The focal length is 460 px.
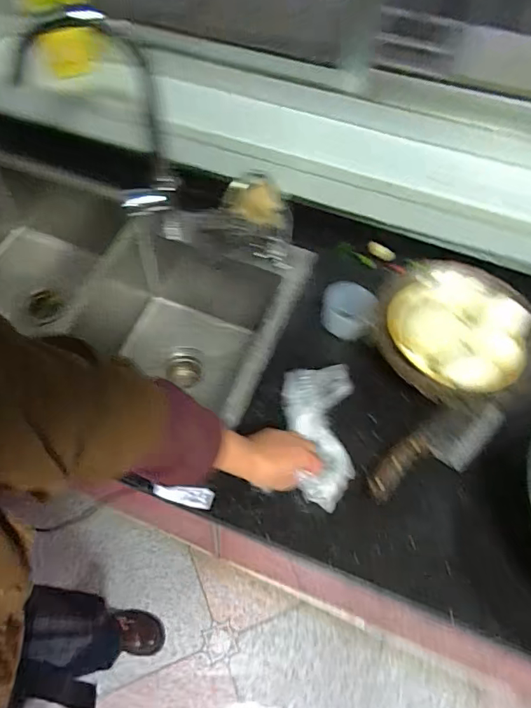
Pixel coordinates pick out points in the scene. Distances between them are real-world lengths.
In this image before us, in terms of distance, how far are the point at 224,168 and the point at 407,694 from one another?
4.142 feet

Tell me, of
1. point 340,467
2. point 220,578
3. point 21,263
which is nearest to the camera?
point 340,467

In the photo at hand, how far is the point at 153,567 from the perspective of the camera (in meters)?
1.187

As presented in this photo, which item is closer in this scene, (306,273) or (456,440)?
(456,440)

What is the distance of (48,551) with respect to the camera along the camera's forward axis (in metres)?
1.156

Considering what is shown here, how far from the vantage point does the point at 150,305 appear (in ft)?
3.091

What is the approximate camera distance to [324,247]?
0.845 m

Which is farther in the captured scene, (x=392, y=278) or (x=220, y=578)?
(x=220, y=578)

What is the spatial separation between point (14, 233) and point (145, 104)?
0.455 meters

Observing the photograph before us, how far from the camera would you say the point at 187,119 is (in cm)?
90.0

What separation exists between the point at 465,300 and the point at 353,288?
6.28 inches

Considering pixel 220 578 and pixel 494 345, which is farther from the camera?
pixel 220 578

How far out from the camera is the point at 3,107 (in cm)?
90.0

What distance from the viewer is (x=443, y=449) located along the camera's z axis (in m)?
0.650

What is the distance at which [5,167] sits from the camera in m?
0.929

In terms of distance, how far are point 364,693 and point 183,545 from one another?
0.567m

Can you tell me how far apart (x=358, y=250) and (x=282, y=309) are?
187 mm

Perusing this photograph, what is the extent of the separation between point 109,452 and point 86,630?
22.78 inches

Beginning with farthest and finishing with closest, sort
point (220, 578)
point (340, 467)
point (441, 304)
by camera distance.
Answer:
point (220, 578), point (441, 304), point (340, 467)

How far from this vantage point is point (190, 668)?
42.76 inches

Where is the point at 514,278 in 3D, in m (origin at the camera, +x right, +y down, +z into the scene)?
(0.408, -0.123, 0.811)

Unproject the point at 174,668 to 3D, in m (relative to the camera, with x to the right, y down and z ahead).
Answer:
(-0.230, 0.786, 1.082)

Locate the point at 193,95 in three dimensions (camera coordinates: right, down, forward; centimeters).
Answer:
(-13.8, -47.5, 86.0)
